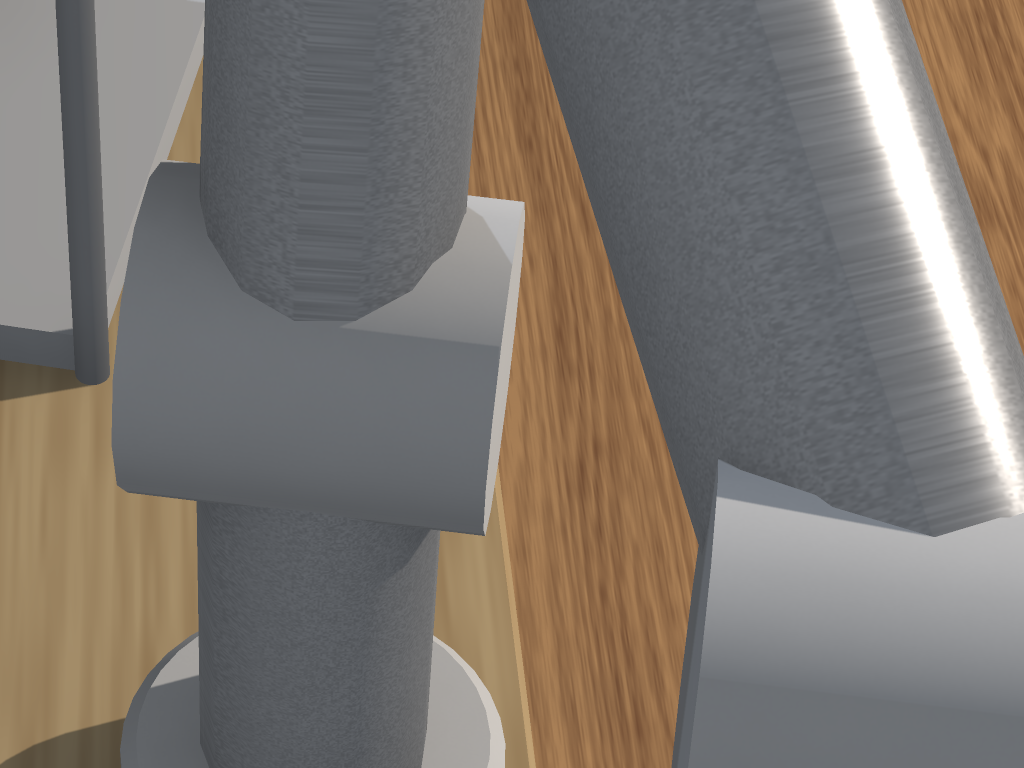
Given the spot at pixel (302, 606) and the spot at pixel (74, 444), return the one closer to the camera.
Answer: The spot at pixel (302, 606)
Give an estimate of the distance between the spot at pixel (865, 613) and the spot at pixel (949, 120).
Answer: 167.4 cm
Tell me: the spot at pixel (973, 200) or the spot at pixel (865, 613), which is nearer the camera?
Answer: The spot at pixel (865, 613)
